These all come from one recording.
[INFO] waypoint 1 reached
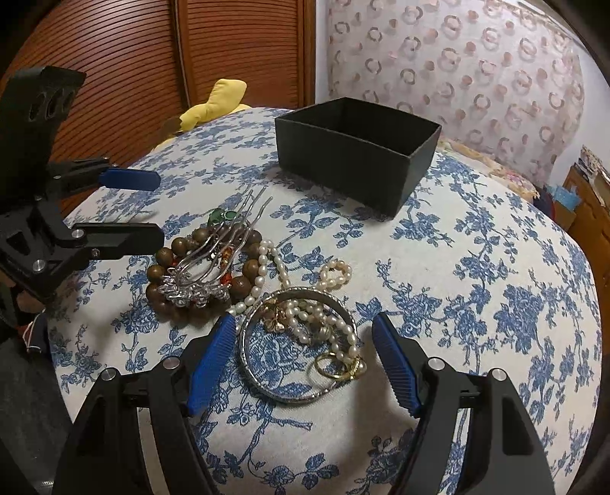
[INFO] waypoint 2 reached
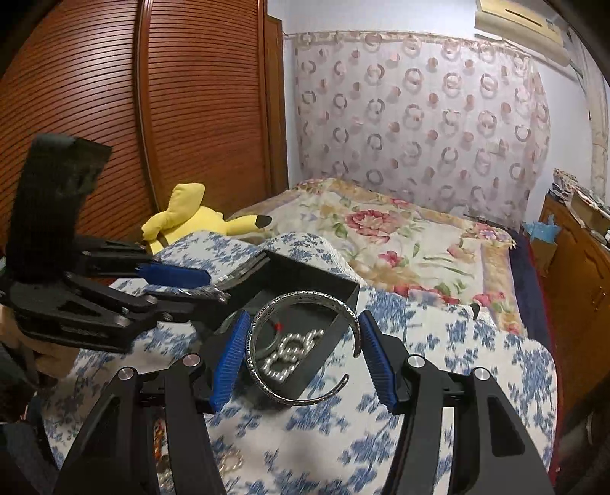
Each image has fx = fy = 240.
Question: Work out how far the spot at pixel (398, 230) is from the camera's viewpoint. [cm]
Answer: ~101.2 centimeters

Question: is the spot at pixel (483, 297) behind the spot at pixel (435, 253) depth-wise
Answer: no

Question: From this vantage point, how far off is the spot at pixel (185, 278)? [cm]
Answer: ~17.1 centimeters

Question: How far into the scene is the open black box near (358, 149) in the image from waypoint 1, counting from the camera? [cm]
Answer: ~15.7 centimeters

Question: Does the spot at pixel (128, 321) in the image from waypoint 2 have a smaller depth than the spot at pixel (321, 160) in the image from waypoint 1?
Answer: yes

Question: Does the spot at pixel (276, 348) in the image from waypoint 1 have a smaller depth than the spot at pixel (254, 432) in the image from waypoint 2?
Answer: yes

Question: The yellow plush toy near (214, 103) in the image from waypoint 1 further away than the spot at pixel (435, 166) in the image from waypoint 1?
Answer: yes

